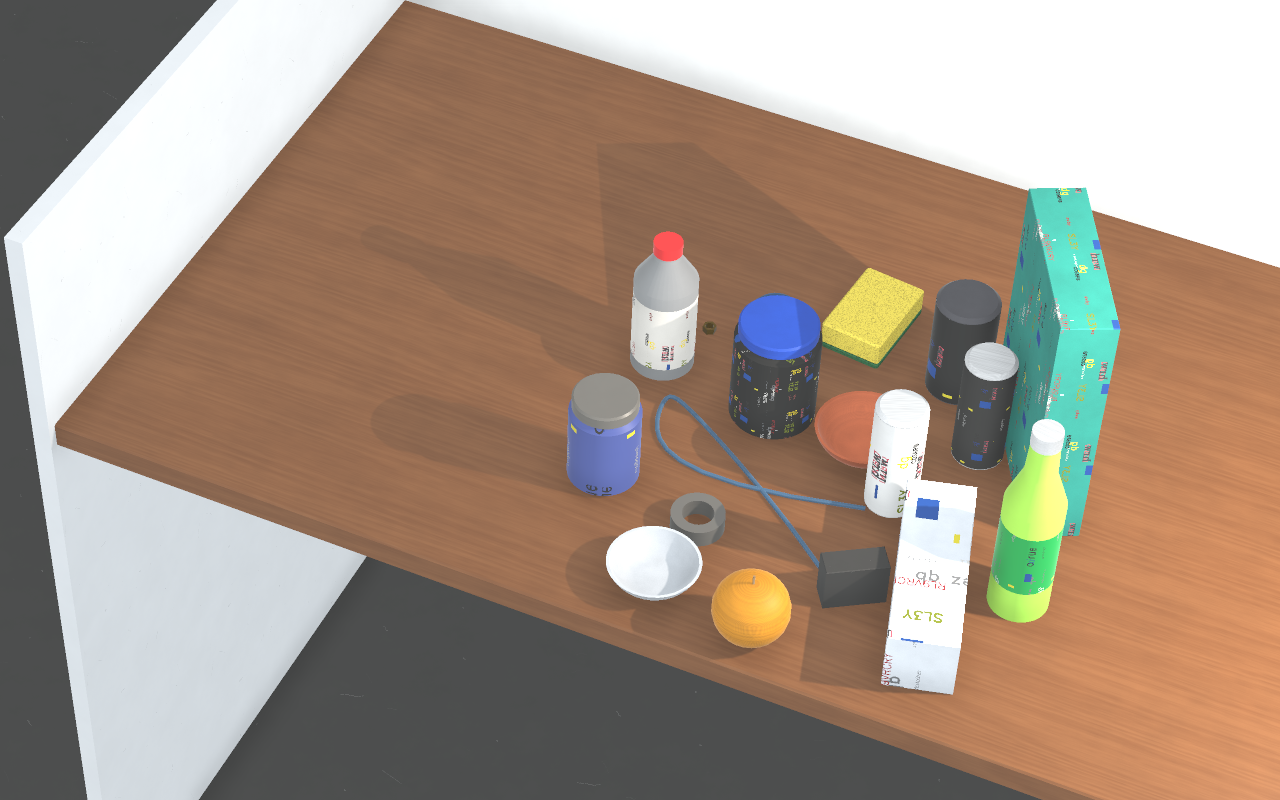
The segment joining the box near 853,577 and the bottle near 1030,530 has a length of 18 centimetres.
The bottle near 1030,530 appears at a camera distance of 284 centimetres.
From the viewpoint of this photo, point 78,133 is 466 centimetres away.
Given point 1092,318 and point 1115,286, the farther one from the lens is point 1115,286.
